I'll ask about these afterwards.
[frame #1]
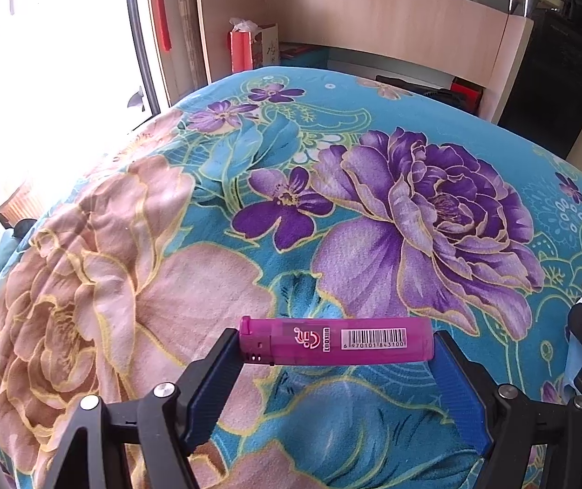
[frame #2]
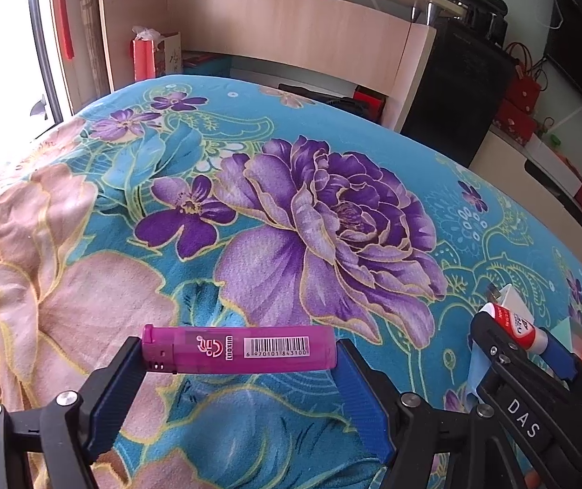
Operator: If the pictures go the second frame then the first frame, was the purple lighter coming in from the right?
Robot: no
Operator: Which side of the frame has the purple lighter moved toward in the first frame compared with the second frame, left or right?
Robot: right
